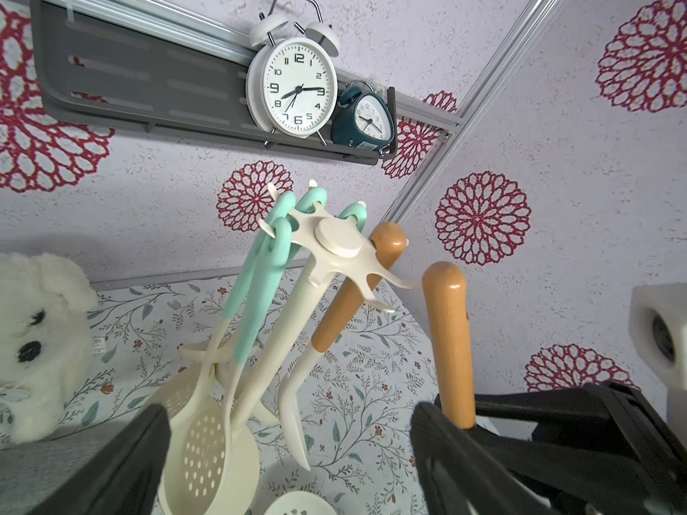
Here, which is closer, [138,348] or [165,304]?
[138,348]

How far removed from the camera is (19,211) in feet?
1.095

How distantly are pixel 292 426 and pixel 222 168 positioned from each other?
0.385m

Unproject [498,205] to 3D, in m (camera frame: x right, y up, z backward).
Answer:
(0.344, 0.112, -0.722)

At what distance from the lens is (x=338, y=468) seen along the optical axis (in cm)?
46.4

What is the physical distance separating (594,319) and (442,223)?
347mm

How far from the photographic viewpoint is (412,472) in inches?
20.71

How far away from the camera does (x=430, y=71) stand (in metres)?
0.587

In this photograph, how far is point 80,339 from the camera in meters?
0.310

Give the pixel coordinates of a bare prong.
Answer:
(398, 282)

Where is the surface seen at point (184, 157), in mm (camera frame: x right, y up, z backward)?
(-252, 148, -418)

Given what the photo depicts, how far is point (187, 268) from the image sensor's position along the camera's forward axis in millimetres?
579

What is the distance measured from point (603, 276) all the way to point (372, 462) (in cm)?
52.6

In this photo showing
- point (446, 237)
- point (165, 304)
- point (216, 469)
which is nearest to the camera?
point (216, 469)

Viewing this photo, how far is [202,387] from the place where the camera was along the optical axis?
262mm

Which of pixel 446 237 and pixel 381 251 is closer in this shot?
pixel 381 251

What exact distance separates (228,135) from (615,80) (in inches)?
25.88

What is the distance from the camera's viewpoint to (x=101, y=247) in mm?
438
